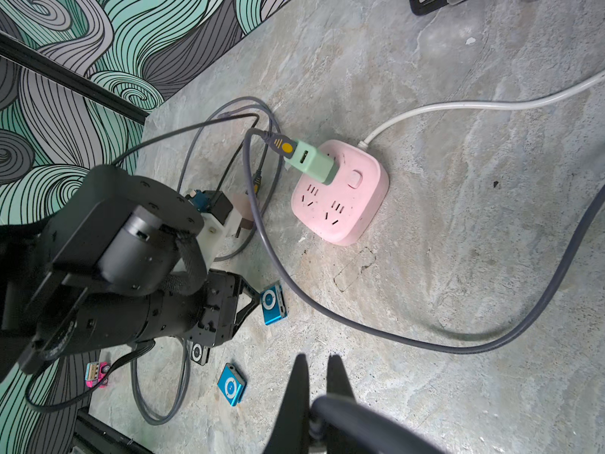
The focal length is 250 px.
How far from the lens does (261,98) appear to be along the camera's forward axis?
45.7cm

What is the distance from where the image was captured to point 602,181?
17.9 cm

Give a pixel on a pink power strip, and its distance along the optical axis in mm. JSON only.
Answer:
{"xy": [339, 196], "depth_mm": 276}

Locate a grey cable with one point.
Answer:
(457, 349)

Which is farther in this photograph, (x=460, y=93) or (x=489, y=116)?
(x=460, y=93)

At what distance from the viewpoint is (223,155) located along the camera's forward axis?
48.6 cm

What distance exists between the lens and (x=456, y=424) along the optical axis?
199 millimetres

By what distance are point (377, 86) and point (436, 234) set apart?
0.634ft

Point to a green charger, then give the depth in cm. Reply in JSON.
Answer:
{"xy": [310, 160], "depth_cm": 26.2}

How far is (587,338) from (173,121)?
2.560 ft

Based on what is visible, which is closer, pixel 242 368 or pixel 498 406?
pixel 498 406

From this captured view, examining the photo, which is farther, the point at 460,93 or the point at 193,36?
the point at 193,36

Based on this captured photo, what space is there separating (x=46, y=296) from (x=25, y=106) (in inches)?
27.86

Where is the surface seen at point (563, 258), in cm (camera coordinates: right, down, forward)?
(19.4, 2.2, 17.9)

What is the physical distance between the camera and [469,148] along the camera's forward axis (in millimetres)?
237

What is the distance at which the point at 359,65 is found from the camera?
0.341 metres

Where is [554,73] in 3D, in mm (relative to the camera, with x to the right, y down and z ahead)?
(221, -126, 211)

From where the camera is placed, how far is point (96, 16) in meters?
0.547

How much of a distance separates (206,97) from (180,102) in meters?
0.119

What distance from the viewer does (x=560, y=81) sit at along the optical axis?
207mm
